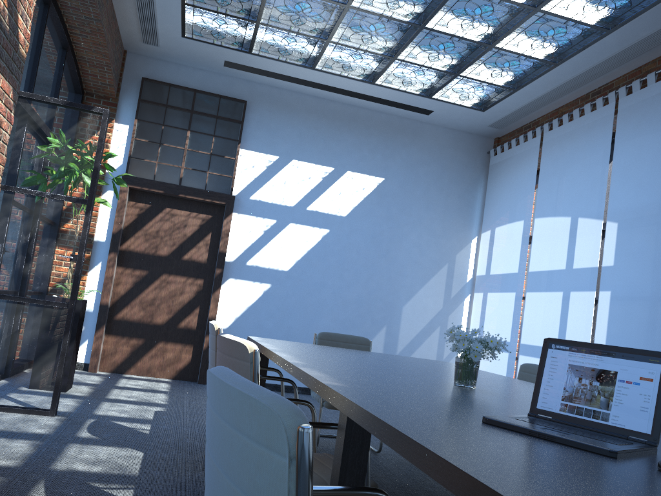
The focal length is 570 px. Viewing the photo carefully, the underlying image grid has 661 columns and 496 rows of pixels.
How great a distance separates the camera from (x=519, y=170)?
748 centimetres

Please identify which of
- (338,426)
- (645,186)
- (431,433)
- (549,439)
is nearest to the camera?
(431,433)

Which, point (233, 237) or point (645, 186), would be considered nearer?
point (645, 186)

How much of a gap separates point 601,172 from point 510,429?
5110mm

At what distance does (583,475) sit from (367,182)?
6.97 metres

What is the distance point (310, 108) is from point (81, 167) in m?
3.90

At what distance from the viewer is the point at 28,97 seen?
447 cm

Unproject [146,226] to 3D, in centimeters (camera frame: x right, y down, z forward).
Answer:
(-232, -56, 724)

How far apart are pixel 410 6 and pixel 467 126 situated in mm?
3083

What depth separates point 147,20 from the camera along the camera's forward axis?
6.32 m

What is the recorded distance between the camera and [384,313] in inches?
311

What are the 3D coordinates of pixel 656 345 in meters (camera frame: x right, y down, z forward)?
(2.80, 0.64, 4.91)

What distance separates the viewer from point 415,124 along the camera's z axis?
8153 millimetres

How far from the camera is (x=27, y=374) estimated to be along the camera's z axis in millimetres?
4414

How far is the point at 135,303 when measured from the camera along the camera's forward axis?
7168 mm

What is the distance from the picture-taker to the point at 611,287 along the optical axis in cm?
553

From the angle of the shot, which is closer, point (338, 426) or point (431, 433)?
point (431, 433)

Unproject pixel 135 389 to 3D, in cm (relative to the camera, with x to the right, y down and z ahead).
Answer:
(-210, 127, 617)

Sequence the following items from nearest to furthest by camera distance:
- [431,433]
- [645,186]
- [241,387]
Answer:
[241,387]
[431,433]
[645,186]

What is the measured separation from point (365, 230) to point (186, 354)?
9.51 ft

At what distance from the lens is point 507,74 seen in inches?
252

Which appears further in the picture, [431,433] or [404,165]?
[404,165]

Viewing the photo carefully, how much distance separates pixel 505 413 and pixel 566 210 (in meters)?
5.00
